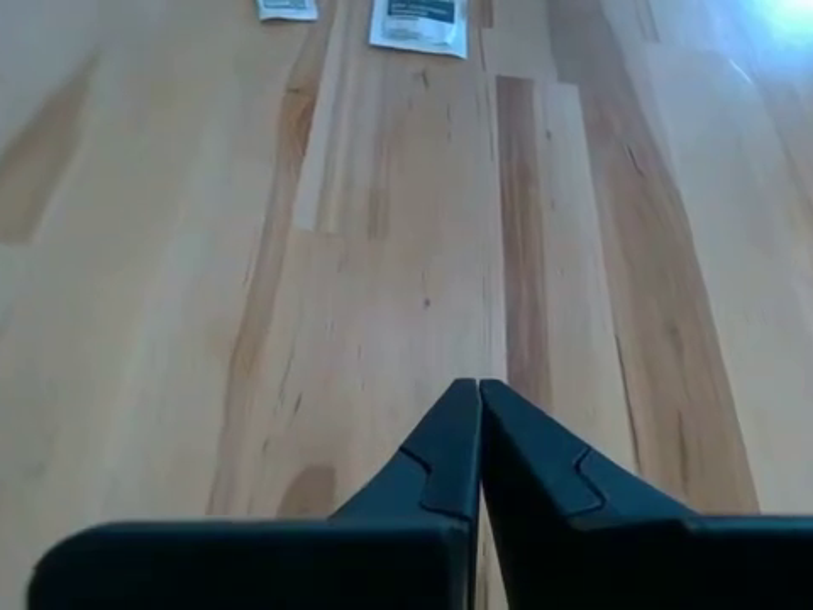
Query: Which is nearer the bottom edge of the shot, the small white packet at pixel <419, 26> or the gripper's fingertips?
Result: the gripper's fingertips
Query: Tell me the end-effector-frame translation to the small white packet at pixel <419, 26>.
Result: left by 1.8 cm, up by 9.3 cm, forward by 23.6 cm
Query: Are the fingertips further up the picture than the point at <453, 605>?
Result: yes
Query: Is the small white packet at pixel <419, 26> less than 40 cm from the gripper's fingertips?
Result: yes
